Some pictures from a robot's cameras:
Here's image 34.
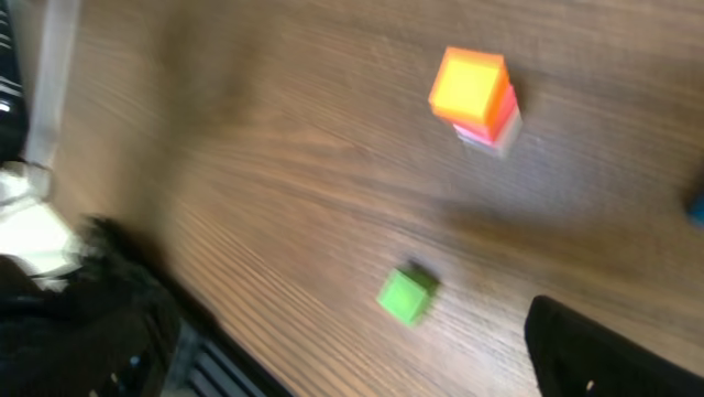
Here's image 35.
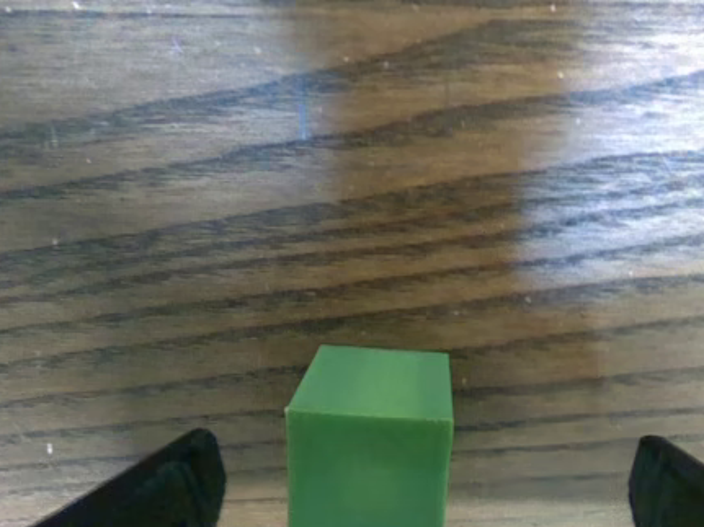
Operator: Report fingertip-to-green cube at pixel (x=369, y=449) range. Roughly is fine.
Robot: 2 cm from the fingertips.
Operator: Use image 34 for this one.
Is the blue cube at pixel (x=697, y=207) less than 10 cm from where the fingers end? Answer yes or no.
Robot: no
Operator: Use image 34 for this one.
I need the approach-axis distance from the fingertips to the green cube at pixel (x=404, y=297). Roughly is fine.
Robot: 10 cm in the pointing direction.
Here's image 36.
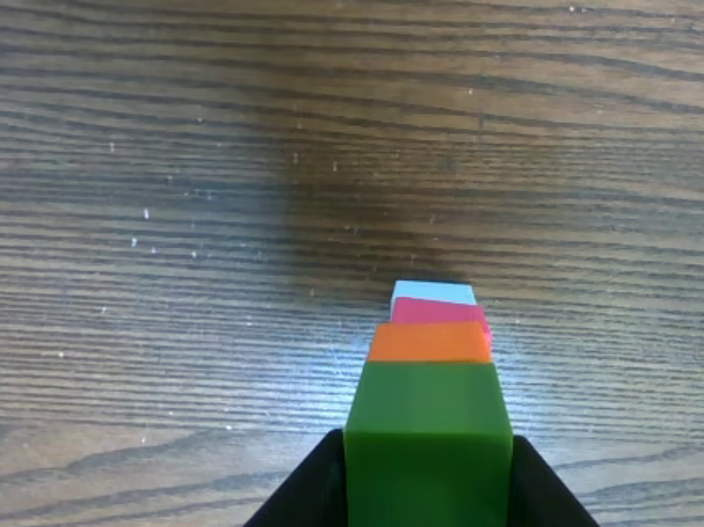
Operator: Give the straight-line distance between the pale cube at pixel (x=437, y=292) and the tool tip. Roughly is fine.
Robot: Estimated at 8 cm.
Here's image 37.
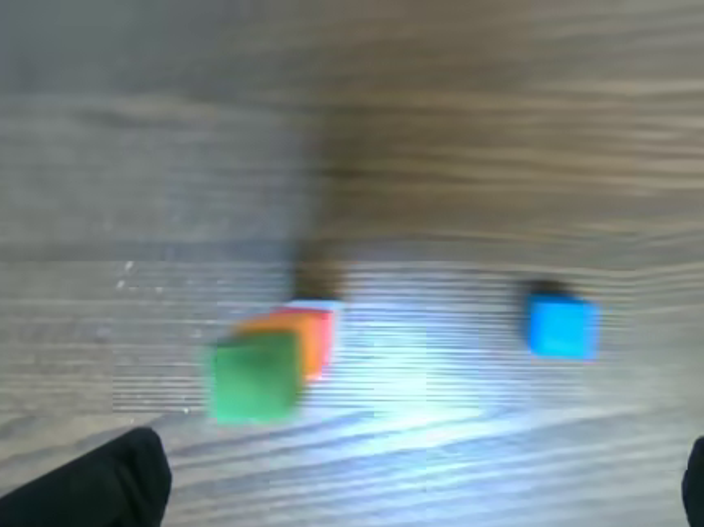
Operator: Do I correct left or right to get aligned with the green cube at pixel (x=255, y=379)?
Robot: Left, as far as I can tell.
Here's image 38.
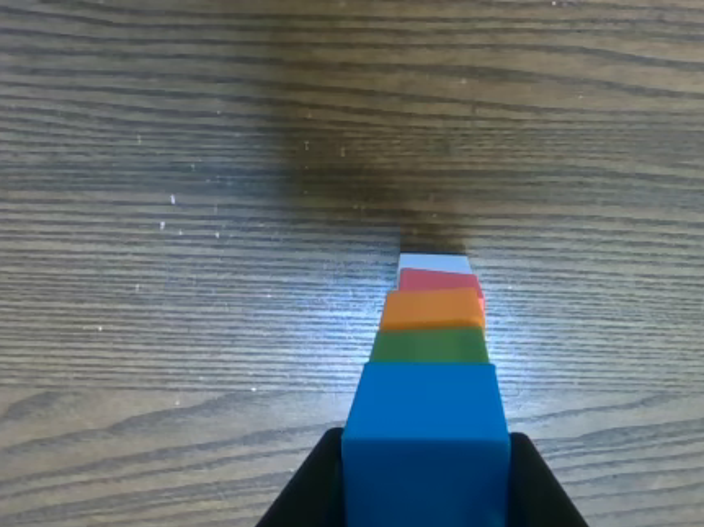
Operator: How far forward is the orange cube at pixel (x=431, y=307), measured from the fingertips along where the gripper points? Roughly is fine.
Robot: 5 cm or so.
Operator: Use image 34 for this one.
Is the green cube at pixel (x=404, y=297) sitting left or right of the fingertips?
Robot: Hmm, right.
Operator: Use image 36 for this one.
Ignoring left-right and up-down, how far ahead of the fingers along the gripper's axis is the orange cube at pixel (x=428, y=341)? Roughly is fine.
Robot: Roughly 3 cm.
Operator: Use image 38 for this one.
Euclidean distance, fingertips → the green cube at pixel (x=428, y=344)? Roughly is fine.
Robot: 3 cm in a straight line.
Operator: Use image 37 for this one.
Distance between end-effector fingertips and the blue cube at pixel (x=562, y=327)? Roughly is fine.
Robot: 16 cm away.
